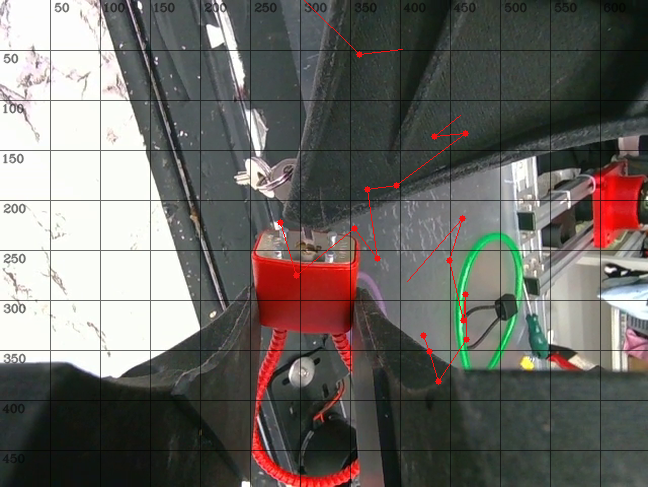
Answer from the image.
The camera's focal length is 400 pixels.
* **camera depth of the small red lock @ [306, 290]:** 125 mm
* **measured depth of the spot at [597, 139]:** 79 mm
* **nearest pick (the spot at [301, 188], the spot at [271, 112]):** the spot at [301, 188]
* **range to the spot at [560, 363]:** 742 mm
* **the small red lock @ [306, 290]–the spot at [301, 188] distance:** 33 mm
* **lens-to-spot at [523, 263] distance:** 667 mm
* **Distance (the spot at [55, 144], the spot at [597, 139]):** 289 mm
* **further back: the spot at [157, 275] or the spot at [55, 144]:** the spot at [157, 275]
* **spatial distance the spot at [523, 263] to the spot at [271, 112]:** 519 mm
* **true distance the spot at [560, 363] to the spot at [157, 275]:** 749 mm
